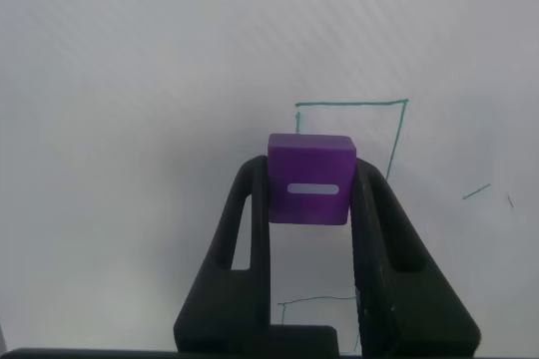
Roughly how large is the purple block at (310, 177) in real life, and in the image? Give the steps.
Actual span ~ 3.3 cm
Edges: (309, 224), (312, 135)
Span in the image = sqrt((312 - 309)**2 + (224 - 135)**2) = 89 px
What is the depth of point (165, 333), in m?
0.198
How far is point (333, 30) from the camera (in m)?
0.123
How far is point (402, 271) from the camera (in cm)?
8.2
